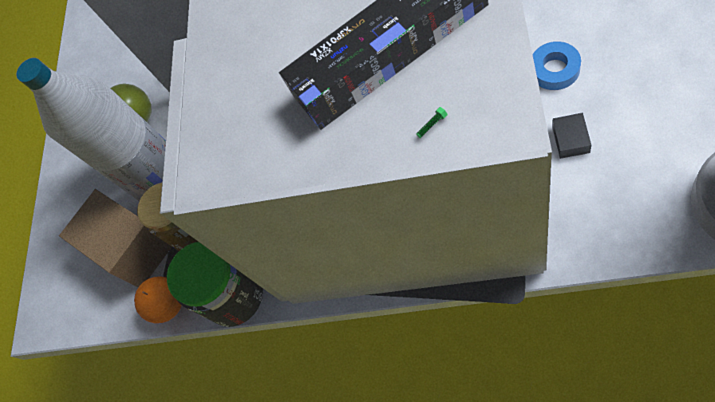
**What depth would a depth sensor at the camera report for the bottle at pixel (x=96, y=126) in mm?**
Maybe 738 millimetres.

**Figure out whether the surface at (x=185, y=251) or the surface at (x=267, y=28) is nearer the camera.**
It's the surface at (x=267, y=28).

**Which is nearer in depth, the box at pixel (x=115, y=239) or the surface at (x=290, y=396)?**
Closer: the box at pixel (x=115, y=239)

